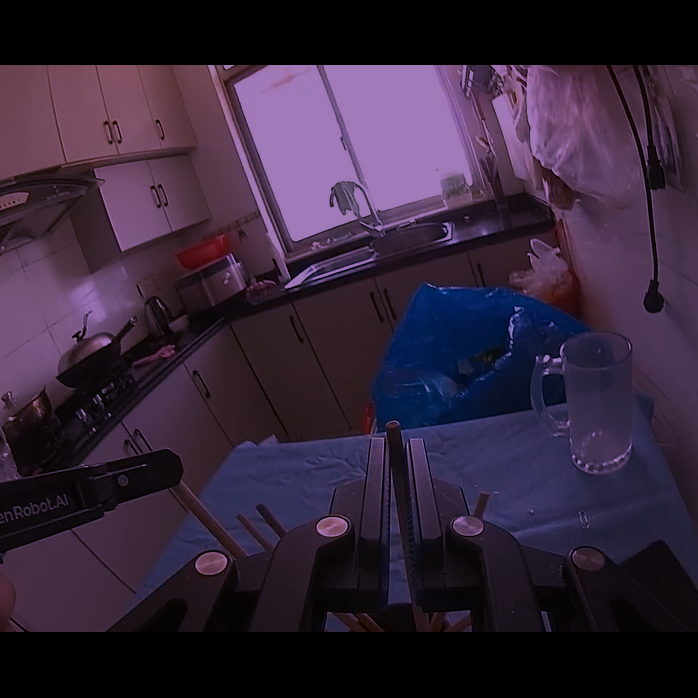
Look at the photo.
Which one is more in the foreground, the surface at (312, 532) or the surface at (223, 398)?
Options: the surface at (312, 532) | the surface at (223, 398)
the surface at (312, 532)
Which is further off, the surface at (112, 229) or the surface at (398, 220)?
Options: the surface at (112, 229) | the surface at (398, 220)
the surface at (398, 220)
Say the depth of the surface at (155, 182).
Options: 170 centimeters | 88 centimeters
170 centimeters
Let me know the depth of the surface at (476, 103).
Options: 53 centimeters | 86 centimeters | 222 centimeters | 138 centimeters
138 centimeters
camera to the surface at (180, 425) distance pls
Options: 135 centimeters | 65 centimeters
135 centimeters
